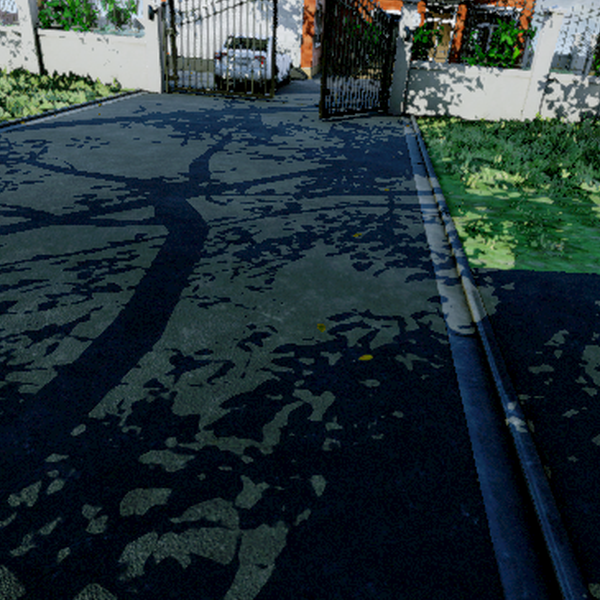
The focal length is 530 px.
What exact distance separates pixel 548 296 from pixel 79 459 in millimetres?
3679

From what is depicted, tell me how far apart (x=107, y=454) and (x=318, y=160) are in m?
6.56

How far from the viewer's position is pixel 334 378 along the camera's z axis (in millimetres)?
3163

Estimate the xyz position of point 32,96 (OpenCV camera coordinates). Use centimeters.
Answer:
(-538, -411, 1082)

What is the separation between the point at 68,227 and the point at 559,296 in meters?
4.45

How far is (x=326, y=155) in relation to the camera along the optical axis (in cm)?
861

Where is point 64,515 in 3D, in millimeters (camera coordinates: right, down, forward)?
(-974, 896, 2192)

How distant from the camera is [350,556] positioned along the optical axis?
6.88 ft

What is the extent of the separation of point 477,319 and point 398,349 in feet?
2.51

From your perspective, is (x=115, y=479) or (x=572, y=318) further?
(x=572, y=318)

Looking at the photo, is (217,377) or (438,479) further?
(217,377)

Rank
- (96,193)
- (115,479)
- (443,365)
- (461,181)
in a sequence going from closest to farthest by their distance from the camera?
(115,479) → (443,365) → (96,193) → (461,181)

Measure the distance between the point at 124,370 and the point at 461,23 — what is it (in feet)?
78.6

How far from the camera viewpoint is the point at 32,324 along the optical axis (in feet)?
11.4

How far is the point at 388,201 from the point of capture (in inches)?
259

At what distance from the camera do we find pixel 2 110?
9661mm

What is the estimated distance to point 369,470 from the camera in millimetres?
2518

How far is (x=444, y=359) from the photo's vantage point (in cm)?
347

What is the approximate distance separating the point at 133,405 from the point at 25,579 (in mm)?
1019

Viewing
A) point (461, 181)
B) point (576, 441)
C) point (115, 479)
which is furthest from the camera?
point (461, 181)

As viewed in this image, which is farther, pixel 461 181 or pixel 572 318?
pixel 461 181

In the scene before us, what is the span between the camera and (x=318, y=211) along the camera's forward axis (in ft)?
19.7

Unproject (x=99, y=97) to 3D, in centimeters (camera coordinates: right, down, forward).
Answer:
(-455, -460, 1219)
